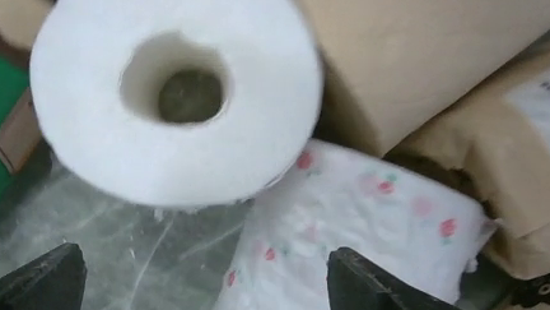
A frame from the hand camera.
Imagine wiping the image blank with a sideways stroke beginning at the left border. Does the bare white roll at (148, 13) vanish ahead of the centre point?

Yes

Which side of the frame, left or right, is free of the bare white roll?

Right

